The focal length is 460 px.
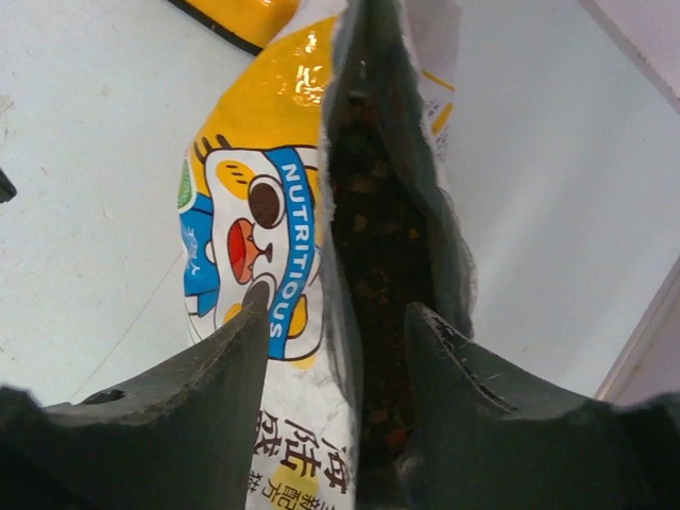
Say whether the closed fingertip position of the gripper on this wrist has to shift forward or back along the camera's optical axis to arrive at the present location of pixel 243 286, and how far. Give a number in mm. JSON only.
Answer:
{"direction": "forward", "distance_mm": 80}

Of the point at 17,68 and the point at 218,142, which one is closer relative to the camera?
the point at 218,142

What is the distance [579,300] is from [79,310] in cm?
48.0

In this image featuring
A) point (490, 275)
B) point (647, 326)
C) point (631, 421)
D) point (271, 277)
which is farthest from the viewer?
point (647, 326)

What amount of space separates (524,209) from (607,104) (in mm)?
156

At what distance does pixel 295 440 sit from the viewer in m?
0.196

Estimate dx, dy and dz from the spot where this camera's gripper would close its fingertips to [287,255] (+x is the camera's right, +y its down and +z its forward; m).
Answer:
(-0.021, -0.018, 0.051)

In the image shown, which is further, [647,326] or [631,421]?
[647,326]

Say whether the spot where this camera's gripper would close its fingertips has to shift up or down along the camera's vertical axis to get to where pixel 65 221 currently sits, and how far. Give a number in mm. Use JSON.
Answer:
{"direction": "up", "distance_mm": 44}

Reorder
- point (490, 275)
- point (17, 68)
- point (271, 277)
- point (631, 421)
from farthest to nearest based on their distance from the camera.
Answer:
1. point (490, 275)
2. point (17, 68)
3. point (271, 277)
4. point (631, 421)

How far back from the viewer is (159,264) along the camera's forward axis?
0.373 meters

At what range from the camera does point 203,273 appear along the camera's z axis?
0.841 feet

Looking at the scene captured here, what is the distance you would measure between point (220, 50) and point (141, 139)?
0.327ft

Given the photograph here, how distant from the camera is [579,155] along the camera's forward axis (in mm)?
483

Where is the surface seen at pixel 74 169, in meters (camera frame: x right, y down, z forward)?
(-0.208, -0.067, 0.354)

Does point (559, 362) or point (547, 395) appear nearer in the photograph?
point (547, 395)

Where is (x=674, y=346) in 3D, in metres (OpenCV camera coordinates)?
(0.395, 0.109, 0.538)

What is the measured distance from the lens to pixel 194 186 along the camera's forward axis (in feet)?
0.797

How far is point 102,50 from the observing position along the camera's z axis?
1.172 ft

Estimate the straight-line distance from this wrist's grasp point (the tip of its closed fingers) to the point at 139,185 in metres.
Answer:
0.281

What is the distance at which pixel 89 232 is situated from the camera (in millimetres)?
359

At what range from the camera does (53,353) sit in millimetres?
354

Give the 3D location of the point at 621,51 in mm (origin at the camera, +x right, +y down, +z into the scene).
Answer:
(306, -222, 496)

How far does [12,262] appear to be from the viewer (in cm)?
34.4

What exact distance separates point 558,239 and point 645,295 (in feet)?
0.445

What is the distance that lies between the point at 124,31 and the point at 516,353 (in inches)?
18.20

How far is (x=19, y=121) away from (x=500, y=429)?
0.408m
